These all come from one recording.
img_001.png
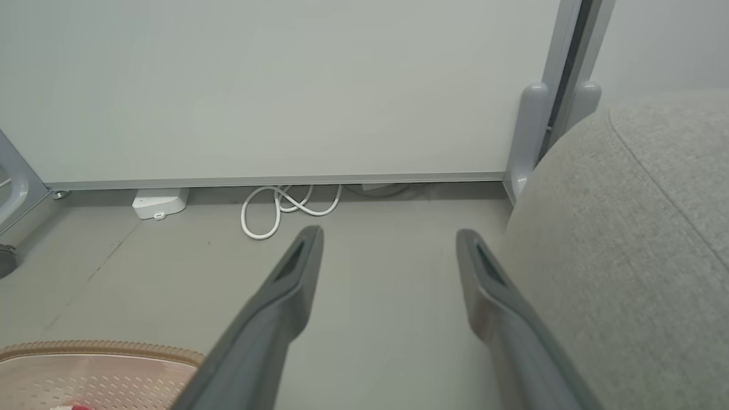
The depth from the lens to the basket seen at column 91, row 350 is 32.6 cm.
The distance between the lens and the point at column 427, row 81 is 51.5 cm.
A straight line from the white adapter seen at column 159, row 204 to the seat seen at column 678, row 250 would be 80.5 cm long.
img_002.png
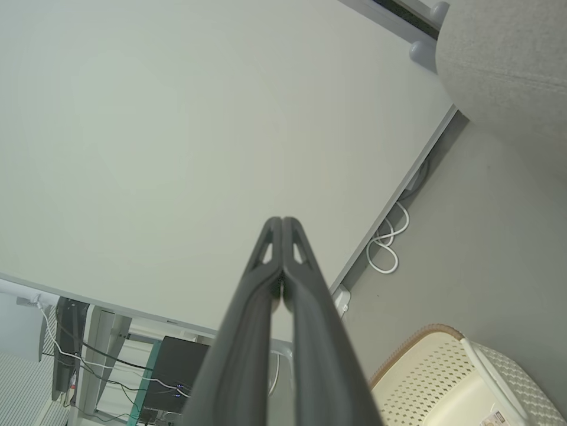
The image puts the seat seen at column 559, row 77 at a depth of 18.8 cm.
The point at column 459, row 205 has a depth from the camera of 65.2 cm.
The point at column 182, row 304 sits 90.0 cm from the camera.
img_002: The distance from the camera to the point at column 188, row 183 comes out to 70.7 cm.
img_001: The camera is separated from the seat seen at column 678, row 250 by 13.6 cm.
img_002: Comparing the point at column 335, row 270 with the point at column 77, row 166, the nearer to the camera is the point at column 77, row 166.
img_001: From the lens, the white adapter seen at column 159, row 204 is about 71.7 cm away.
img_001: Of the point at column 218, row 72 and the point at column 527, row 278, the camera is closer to the point at column 527, row 278.
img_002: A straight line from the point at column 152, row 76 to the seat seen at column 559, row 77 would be 63.8 cm long.
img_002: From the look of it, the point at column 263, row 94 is 62.2 cm from the camera.
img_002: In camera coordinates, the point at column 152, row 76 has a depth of 58.6 cm.
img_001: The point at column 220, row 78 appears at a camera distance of 54.5 cm.
